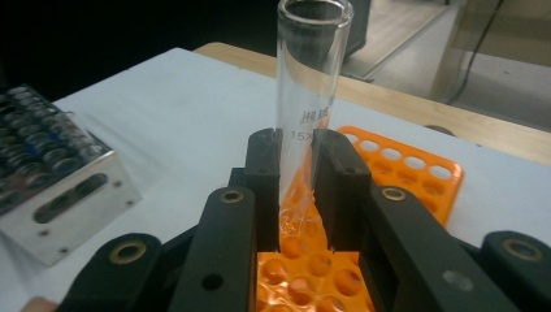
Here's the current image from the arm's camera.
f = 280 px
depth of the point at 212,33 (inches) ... 40.3
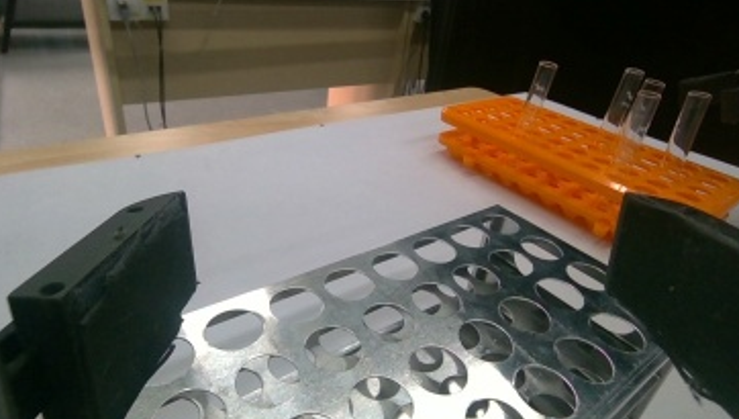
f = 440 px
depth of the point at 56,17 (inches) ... 131.6
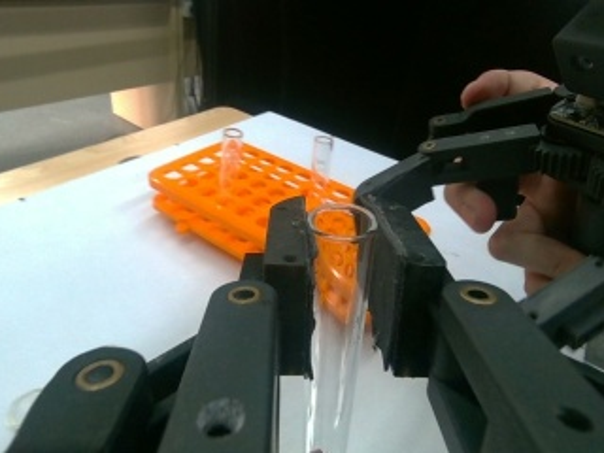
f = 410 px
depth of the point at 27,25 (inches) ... 51.8
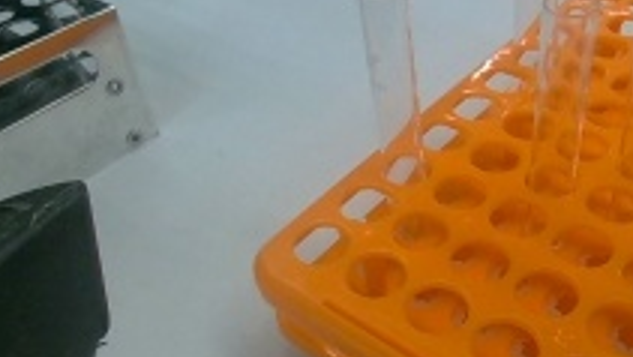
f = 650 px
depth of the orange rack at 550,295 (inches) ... 7.3
